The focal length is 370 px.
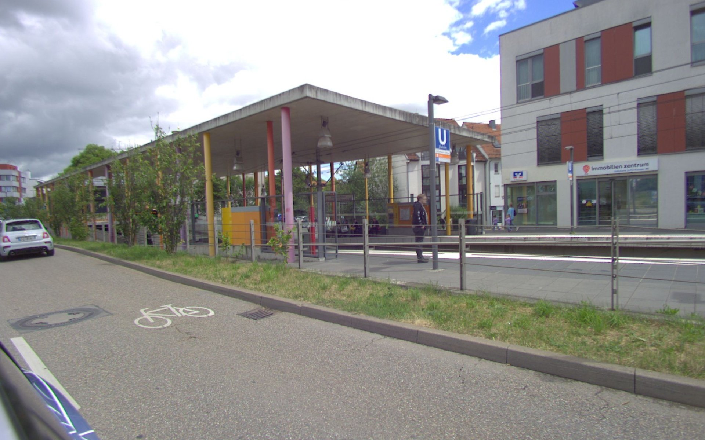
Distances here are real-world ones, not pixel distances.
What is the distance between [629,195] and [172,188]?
24211 mm

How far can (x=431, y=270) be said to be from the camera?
856 cm

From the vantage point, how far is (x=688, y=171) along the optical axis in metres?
17.9

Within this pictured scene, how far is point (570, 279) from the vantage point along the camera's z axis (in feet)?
21.7

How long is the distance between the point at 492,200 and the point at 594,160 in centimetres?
2357

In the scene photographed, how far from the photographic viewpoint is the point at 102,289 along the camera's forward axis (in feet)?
25.5

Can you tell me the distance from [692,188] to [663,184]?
1.10 meters

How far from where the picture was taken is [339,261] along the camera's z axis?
1157cm

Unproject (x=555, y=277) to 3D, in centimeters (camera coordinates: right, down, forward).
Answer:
(385, 107, 679)

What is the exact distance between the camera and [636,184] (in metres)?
19.5

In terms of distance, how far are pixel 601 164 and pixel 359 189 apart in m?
25.7

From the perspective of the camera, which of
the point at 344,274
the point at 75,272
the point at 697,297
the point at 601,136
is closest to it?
the point at 697,297

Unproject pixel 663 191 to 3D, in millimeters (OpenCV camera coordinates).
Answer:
(16076, -1359, 18595)

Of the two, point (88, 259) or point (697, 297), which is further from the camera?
point (88, 259)

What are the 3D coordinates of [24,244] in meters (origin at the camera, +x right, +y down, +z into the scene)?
(-11.56, 0.89, 13.11)

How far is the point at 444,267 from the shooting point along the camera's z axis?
8773mm

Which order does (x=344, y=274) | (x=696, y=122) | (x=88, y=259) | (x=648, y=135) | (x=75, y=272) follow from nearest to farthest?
(x=344, y=274), (x=75, y=272), (x=88, y=259), (x=696, y=122), (x=648, y=135)

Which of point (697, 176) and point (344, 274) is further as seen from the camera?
point (697, 176)

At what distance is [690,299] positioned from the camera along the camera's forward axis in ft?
15.9

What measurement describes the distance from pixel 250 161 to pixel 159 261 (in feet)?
55.0

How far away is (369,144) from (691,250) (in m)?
13.9

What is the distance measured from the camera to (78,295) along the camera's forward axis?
7.31 metres
